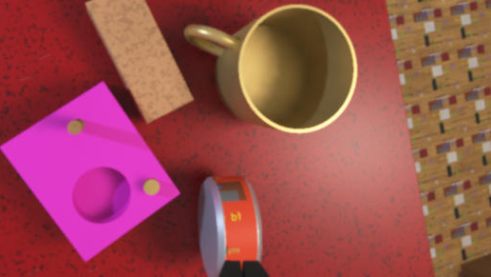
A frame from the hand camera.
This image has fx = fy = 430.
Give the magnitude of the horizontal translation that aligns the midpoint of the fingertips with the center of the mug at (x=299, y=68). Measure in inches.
5 inches
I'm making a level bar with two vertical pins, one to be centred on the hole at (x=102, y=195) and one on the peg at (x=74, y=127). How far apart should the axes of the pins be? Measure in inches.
2 inches
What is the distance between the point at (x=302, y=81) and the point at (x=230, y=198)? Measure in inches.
6 inches
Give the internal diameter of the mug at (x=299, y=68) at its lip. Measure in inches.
4 inches
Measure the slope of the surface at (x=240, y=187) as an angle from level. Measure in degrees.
63 deg
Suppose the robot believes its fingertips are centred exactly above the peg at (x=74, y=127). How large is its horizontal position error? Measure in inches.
3 inches
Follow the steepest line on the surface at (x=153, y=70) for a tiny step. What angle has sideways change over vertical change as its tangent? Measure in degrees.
90 deg
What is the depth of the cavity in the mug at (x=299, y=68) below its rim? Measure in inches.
3 inches
